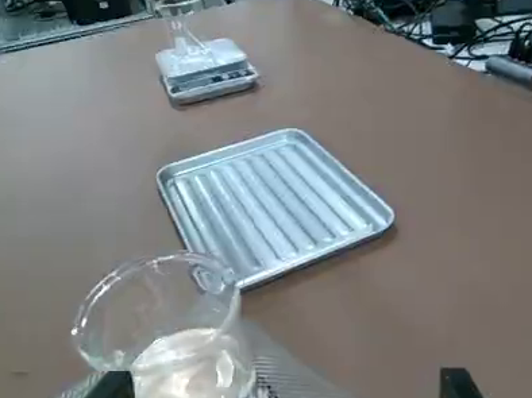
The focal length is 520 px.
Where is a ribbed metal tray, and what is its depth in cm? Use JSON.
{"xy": [269, 204], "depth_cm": 57.4}
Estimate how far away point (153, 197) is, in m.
0.62
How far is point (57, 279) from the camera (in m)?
0.51
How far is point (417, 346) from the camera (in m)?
0.40
